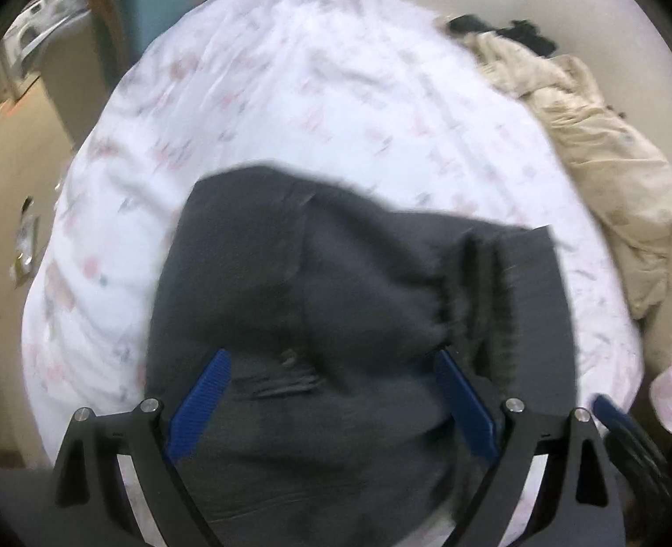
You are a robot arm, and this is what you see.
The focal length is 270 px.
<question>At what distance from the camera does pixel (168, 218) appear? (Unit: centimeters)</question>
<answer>It's roughly 18.8 centimeters from the lens.</answer>
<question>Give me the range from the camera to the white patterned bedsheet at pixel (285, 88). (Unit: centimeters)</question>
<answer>About 28.7 centimeters.</answer>
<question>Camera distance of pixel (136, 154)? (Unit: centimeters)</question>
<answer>Approximately 19.4 centimeters.</answer>
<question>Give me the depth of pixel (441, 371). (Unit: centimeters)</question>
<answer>It's 9.8 centimeters away.</answer>
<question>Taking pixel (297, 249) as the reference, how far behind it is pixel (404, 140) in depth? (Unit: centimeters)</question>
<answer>Depth difference is 16.4 centimeters.</answer>
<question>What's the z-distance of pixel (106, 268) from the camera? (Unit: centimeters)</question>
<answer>It's about 15.4 centimeters away.</answer>
